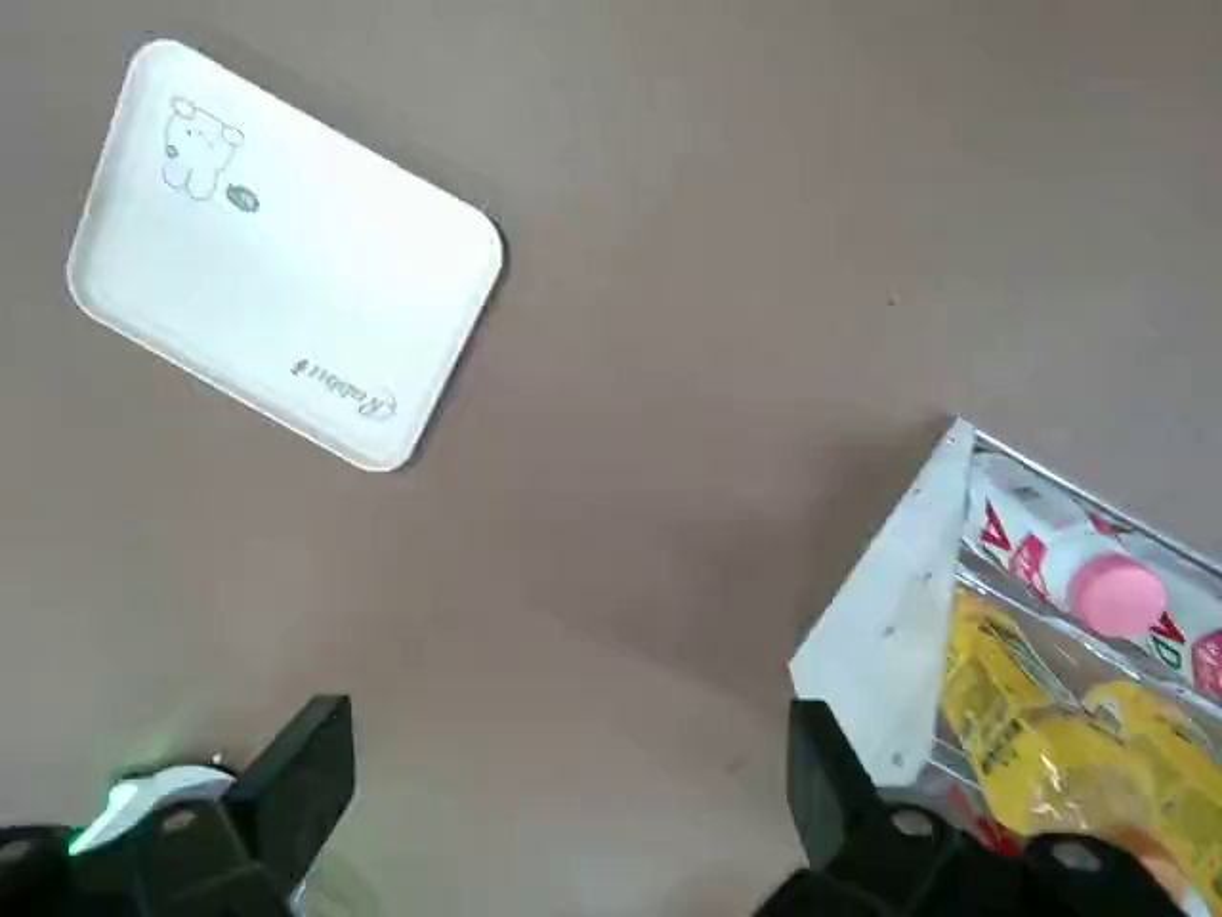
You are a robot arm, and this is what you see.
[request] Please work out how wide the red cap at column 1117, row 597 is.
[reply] 4.2 centimetres
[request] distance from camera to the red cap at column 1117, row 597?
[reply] 36.4 centimetres
